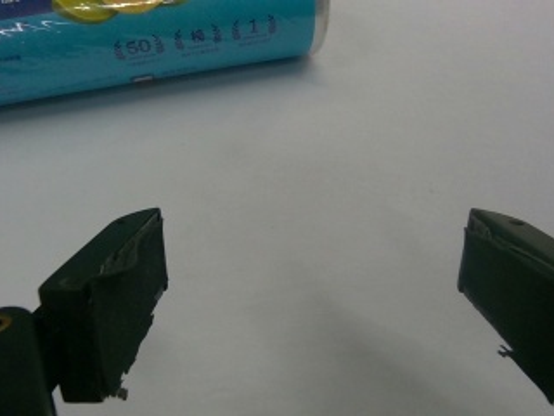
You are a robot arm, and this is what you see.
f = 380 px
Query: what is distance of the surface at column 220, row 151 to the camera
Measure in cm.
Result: Approximately 17.6 cm
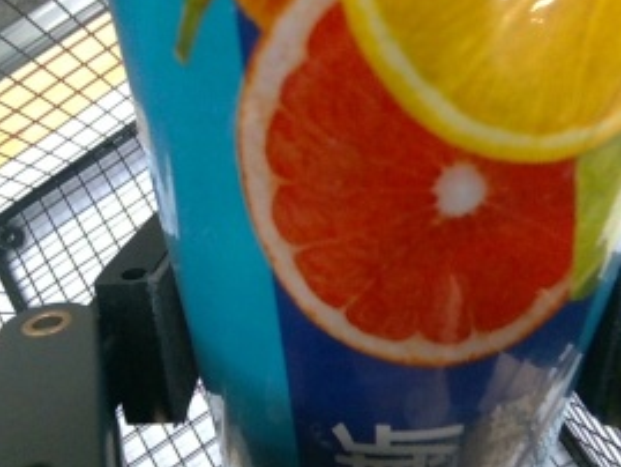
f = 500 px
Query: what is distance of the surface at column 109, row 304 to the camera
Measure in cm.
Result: Approximately 7.7 cm
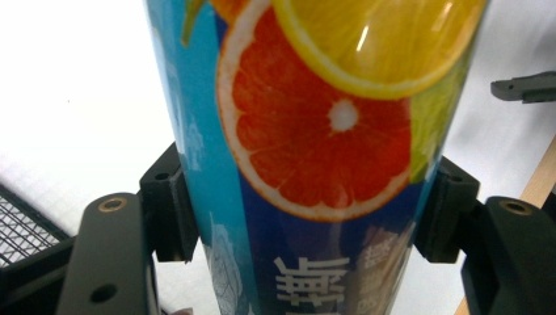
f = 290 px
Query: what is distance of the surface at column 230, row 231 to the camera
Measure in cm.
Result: Approximately 6.7 cm
